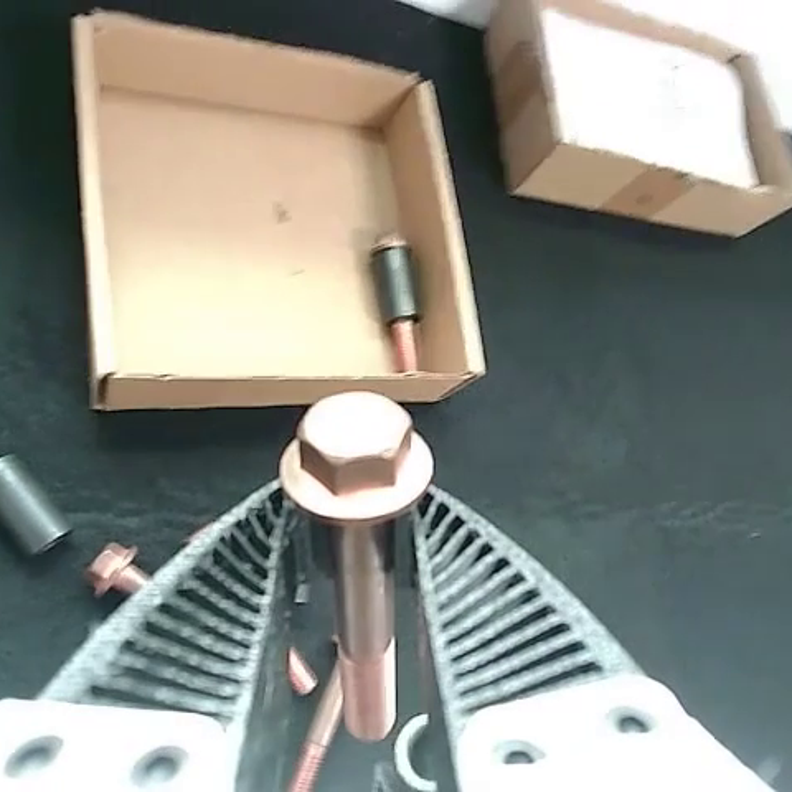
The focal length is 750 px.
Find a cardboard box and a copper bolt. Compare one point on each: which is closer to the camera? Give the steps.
Cardboard box: at (264, 391), depth ~ 28.5 cm
Copper bolt: at (357, 578), depth ~ 12.0 cm
Comparison: 12.0 < 28.5
Answer: copper bolt
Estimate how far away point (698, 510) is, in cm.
41.1
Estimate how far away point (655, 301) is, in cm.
44.4
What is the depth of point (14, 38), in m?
0.308
